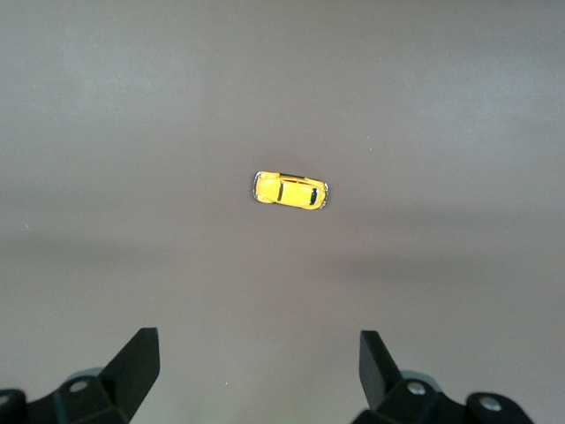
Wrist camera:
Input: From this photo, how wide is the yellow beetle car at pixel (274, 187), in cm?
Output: ~4.5 centimetres
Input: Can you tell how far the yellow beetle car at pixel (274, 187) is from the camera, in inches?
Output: ~19.8 inches
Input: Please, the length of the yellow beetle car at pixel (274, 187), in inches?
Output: ~4.5 inches
